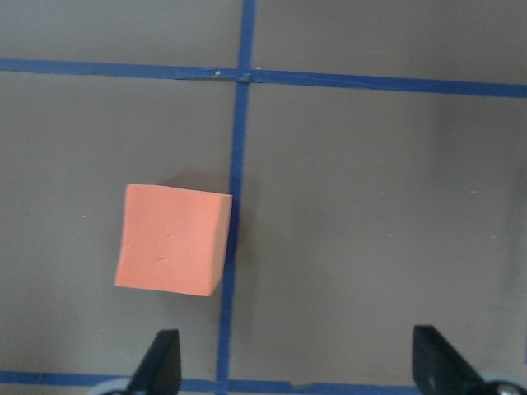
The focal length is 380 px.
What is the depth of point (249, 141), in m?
0.29
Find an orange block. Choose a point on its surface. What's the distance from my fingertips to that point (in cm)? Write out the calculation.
Where the fingertips would meet: at (293, 336), depth: about 16.0 cm
Orange block: at (176, 228), depth: about 23.2 cm
Forward = object depth - fingertip depth = 23.2 - 16.0 = 7.2 cm
Right of the fingertips: about -6.5 cm
Down from the fingertips: about -4.0 cm
Distance = sqrt(forward^2 + right^2 + down^2) = sqrt(7.2^2 + (-6.5)^2 + (-4.0)^2) = 10.5 cm
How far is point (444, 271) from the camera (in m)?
0.30
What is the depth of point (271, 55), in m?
0.29
